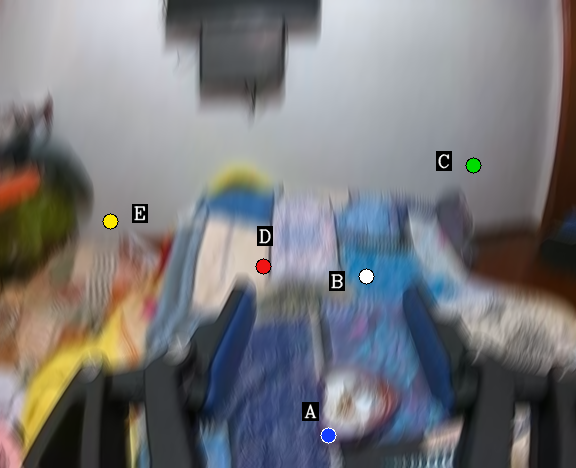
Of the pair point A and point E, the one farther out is point E.
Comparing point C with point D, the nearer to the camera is point D.
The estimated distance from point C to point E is 2.2m.
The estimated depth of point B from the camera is 0.7m.
